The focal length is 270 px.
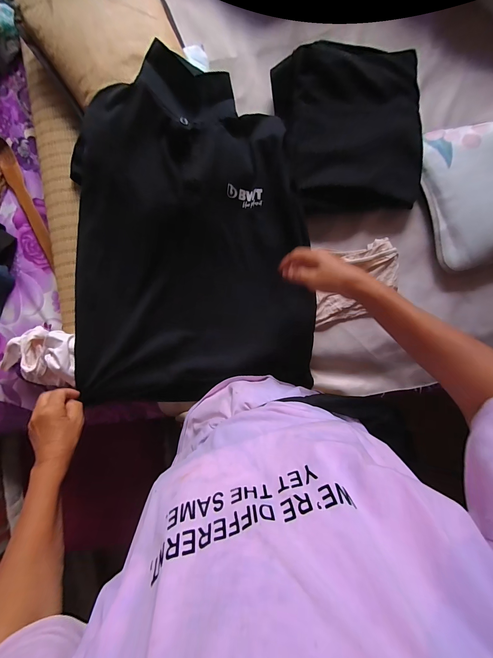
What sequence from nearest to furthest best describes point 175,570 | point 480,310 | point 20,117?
point 175,570, point 480,310, point 20,117

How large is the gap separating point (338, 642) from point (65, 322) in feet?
1.82

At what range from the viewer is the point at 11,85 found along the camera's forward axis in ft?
1.85

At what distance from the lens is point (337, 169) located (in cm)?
47.9

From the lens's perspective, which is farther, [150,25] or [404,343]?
[150,25]

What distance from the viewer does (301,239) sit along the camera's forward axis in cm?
48.7

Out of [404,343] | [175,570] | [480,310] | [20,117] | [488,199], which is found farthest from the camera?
[20,117]

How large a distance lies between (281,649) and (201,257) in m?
0.48

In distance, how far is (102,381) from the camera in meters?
0.49

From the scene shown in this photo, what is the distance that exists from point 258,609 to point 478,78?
2.743ft

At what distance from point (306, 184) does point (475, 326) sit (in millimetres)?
414

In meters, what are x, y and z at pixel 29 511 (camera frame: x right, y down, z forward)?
(-0.271, 0.228, 0.342)

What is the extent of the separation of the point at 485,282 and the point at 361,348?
0.815 feet

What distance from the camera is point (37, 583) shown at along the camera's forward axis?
29.8 cm

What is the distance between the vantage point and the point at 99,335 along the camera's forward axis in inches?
18.83

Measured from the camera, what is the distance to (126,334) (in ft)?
1.63

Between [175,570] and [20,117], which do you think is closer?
[175,570]

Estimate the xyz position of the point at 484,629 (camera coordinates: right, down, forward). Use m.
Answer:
(0.116, 0.146, 0.133)

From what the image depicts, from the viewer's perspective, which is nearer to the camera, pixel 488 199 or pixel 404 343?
pixel 404 343

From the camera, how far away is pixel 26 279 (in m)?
0.57

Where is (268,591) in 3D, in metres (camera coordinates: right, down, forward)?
(0.012, 0.139, 0.145)

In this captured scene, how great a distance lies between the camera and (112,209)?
0.46 m

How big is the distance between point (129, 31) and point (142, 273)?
40.6cm
